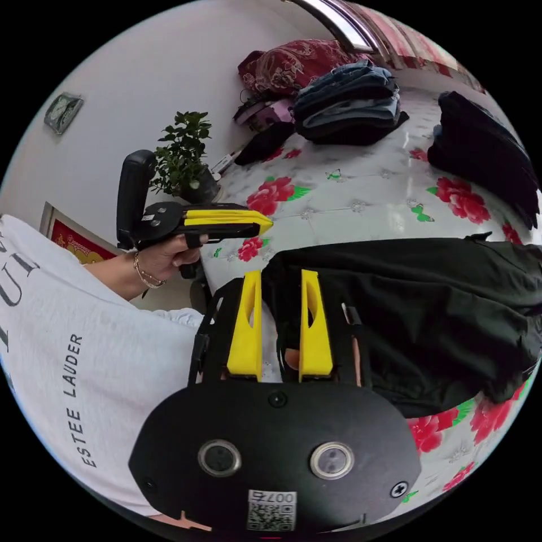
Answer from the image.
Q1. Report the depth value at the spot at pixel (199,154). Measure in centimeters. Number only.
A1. 62.3

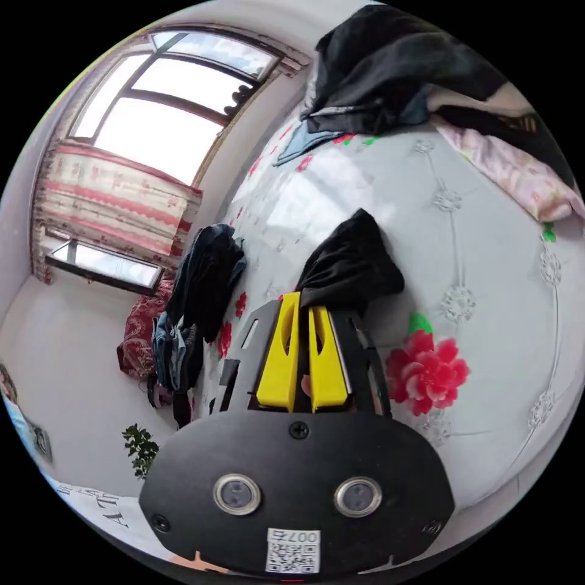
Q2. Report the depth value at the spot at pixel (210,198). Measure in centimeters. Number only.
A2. 154.5

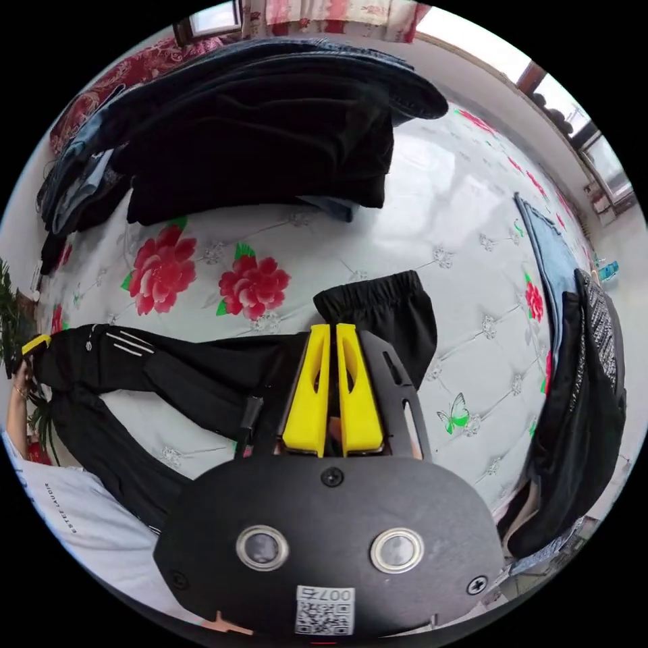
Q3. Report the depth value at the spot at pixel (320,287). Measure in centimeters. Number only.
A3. 24.0

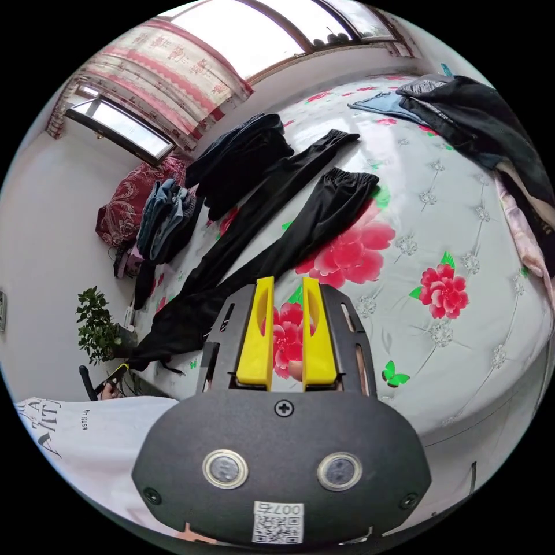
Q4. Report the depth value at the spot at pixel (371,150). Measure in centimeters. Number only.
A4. 33.9

